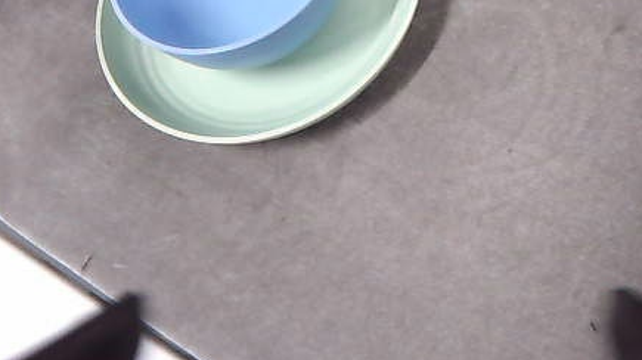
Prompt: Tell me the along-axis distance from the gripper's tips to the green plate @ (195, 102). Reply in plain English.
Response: Approx. 10.6 in.

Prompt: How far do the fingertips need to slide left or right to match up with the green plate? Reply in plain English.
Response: Around 4.2 in to the left.

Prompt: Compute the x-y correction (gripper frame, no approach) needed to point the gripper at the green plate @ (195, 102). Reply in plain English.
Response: You'd move 4.2 in to the left and 1.7 in down.

